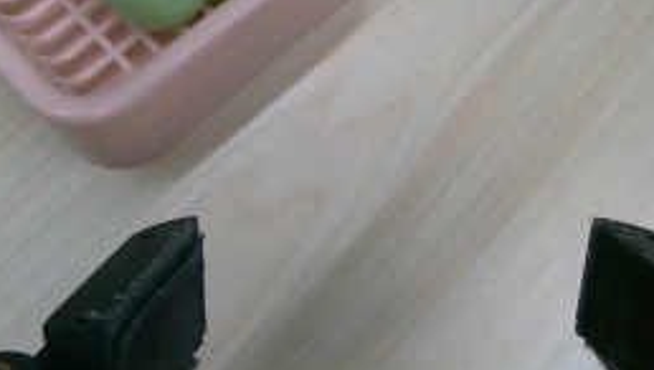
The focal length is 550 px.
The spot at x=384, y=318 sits 161 mm from the camera.
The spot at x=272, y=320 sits 160 mm from the camera.
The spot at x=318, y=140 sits 176 mm from the camera.
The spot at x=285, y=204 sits 170 mm from the camera.
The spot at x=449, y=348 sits 159 mm from the camera.
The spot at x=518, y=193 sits 172 mm from the camera.
